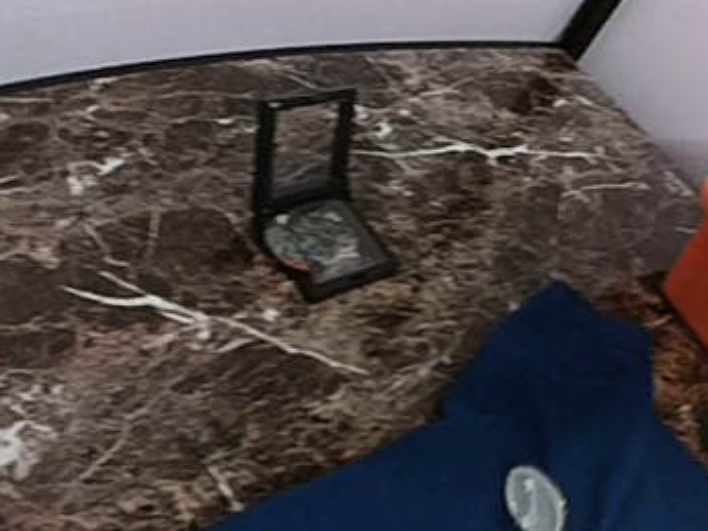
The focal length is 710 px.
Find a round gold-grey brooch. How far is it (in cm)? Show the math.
Location: (536, 507)
Endpoints: (507, 475), (562, 530)
Size in the image = sqrt((562 - 507)^2 + (530 - 475)^2) = 78 px
Actual size: about 4.2 cm
Depth = focal length * actual size / size in the image = 710 * 4.2 / 78 = 38.2 cm
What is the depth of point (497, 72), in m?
0.678
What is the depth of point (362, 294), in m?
0.421
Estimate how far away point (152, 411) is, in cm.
31.7
